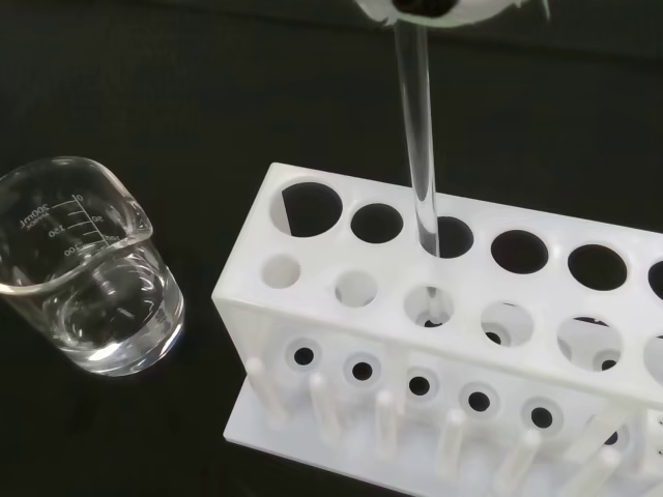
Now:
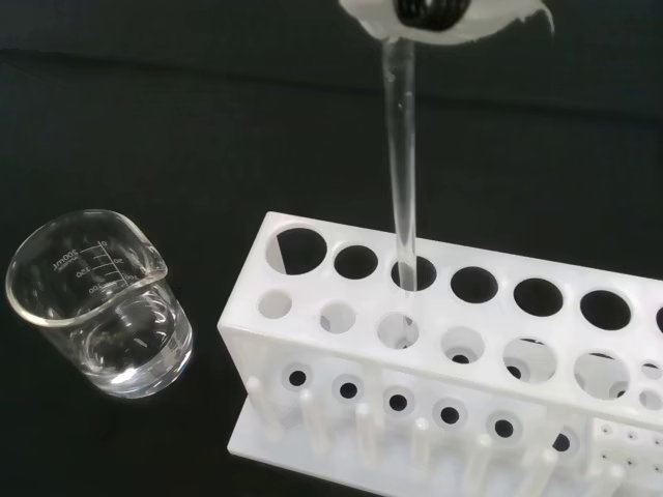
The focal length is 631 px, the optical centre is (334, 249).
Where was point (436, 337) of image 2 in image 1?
[475, 314]
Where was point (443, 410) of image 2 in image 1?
[472, 395]
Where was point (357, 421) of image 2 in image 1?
[377, 410]
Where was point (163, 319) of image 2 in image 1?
[150, 286]
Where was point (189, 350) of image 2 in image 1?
[179, 322]
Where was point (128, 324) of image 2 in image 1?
[111, 292]
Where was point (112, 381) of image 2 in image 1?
[91, 358]
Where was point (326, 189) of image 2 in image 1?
[337, 143]
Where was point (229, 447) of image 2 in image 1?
[225, 434]
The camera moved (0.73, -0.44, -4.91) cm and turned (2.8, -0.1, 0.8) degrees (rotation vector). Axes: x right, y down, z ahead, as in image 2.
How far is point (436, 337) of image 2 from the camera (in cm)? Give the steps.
Match in image 1: (475, 314)
Lens distortion: small
Without the rotation = (475, 314) rotated by (-2.8, 0.1, -0.8) degrees = (478, 343)
Parallax in x = 478 - 436 = 42 px
Pixels from centre = 478 - 334 = 144 px
Depth = (focal length · move right - pixels from centre · move ahead) / parallax = (631 · 0.73 - 144 · (-4.91)) / 42 = (460.63 - (-707.04)) / 42 = 1167.67 / 42 = 27.8 cm
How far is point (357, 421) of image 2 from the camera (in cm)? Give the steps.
Match in image 1: (377, 410)
Lens distortion: small
Without the rotation = (377, 410) rotated by (-2.8, 0.1, -0.8) degrees = (381, 443)
Parallax in x = 381 - 357 = 24 px
Pixels from centre = 381 - 334 = 47 px
Depth = (focal length · move right - pixels from centre · move ahead) / parallax = (631 · 0.73 - 47 · (-4.91)) / 24 = (460.63 - (-230.77)) / 24 = 691.4 / 24 = 28.8 cm
